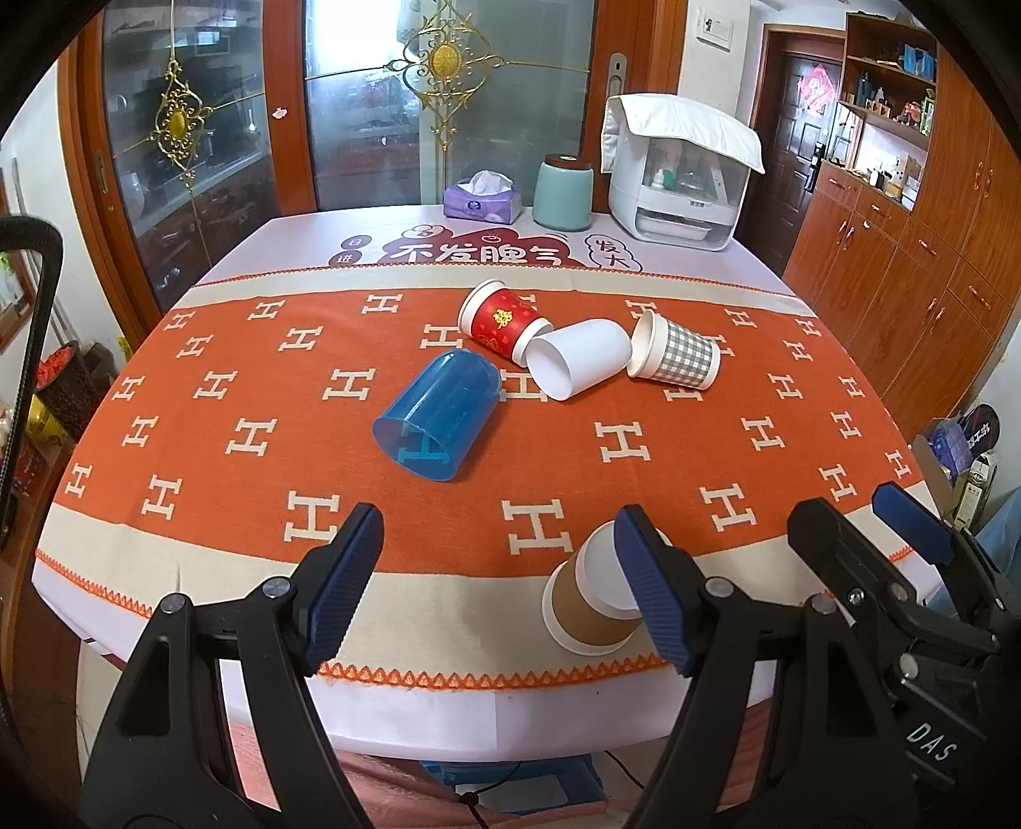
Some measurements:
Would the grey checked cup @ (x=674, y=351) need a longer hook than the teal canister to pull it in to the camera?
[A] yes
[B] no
B

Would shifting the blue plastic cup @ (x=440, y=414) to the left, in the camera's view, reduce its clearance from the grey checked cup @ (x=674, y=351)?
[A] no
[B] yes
A

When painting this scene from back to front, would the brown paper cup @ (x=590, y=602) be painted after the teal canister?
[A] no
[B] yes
B

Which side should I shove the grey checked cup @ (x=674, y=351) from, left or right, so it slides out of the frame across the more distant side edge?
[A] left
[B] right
B

